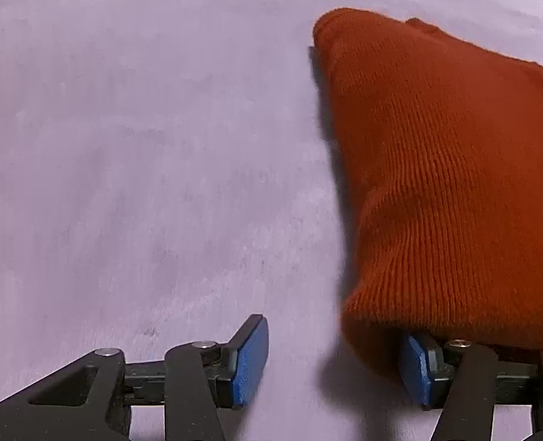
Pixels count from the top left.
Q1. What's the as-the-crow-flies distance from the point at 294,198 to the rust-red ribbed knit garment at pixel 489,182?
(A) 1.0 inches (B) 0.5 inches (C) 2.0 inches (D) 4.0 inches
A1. D

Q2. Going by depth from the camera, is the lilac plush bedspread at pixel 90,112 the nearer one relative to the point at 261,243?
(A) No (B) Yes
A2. A

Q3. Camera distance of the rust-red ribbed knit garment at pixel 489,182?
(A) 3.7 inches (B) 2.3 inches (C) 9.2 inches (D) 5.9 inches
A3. D

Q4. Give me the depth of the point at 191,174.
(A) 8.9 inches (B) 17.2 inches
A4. A

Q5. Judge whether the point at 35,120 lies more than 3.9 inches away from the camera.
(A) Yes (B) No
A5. A

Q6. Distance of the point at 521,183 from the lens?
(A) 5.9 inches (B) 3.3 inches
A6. A

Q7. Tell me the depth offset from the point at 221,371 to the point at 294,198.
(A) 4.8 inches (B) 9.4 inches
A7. A

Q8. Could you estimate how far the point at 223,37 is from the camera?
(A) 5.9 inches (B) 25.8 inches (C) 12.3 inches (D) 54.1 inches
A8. C

